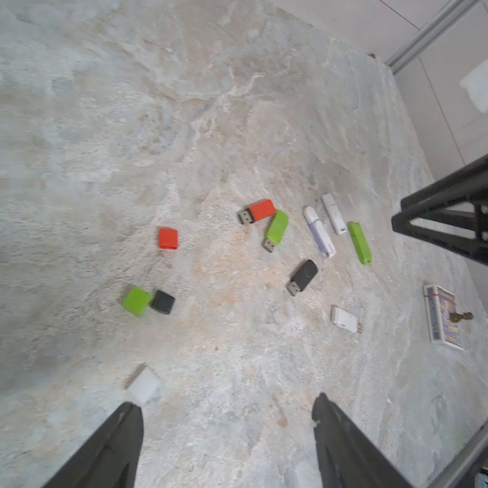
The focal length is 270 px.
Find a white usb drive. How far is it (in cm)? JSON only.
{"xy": [340, 226], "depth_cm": 37.3}
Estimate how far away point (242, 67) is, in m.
0.37
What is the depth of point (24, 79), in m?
0.22
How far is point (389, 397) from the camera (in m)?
0.34
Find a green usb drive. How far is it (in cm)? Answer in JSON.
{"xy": [275, 234], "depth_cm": 30.8}
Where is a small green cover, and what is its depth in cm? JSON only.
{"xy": [136, 302], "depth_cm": 21.1}
